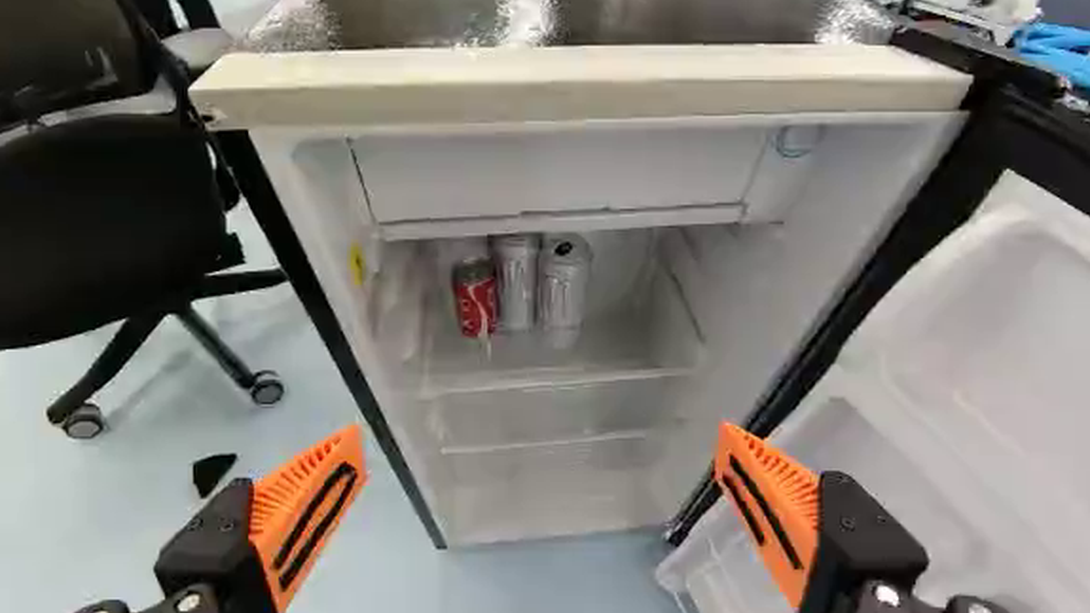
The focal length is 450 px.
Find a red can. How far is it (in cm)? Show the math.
Pixel: (478, 298)
Edge pixels: (472, 263), (479, 336)
Size in the image = sqrt((479 - 472)^2 + (336 - 263)^2) = 73 px
Physical size ≈ 10.0 cm
Distance = focal length * physical size / size in the image = 450 * 10.0 / 73 = 61.6 cm
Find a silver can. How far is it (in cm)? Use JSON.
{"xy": [516, 283], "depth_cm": 57.5}
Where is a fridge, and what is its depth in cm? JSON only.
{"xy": [579, 88], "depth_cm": 23.6}
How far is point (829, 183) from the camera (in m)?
0.375
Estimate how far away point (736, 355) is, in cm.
56.1
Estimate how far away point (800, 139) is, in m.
0.372
